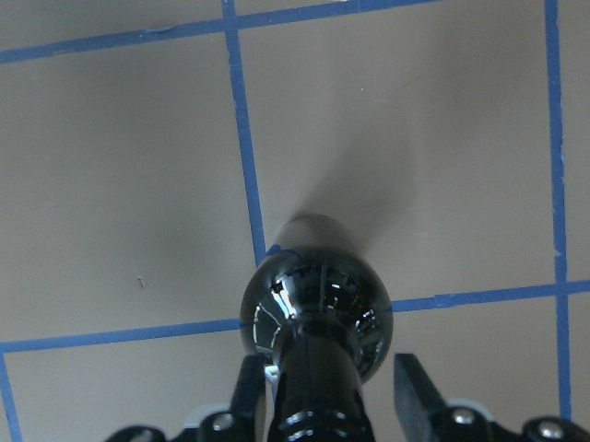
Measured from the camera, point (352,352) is 17.3 centimeters away.
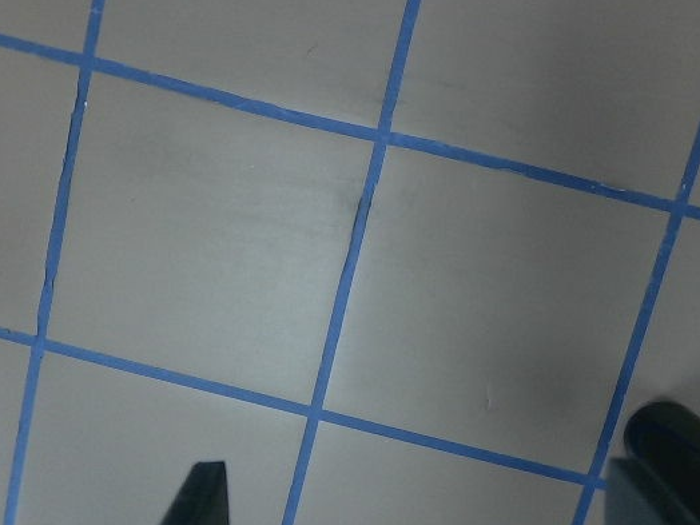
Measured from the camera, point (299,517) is 54.3 centimeters away.
